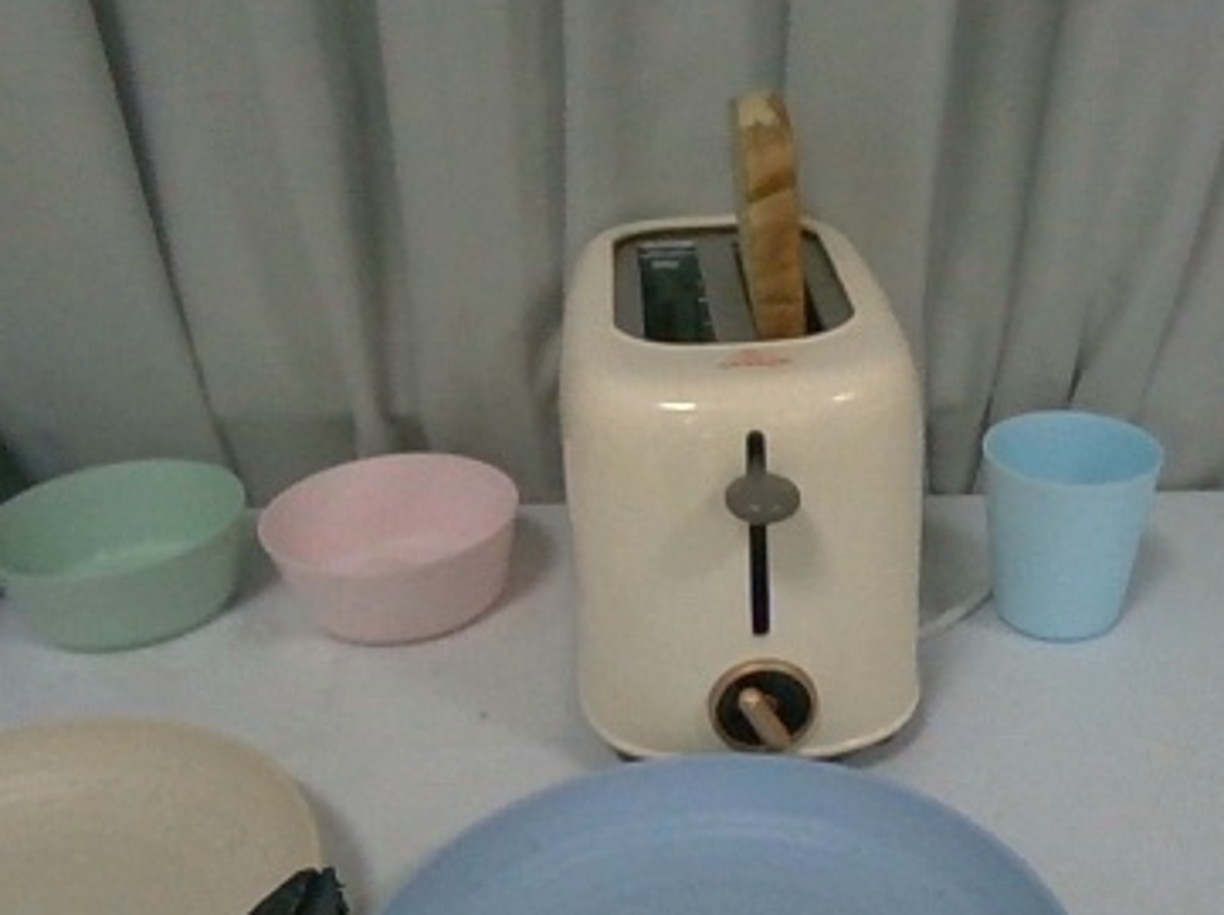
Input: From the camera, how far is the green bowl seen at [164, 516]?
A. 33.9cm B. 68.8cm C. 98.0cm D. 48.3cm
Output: B
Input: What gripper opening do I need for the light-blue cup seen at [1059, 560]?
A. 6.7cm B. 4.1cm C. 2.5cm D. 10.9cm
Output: A
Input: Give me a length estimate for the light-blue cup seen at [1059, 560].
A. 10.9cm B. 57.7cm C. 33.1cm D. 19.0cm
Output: A
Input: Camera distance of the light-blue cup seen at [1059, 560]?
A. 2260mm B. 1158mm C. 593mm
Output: C
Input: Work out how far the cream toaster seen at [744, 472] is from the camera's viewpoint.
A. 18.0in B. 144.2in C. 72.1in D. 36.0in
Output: A
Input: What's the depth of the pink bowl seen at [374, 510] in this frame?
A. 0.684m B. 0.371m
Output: A
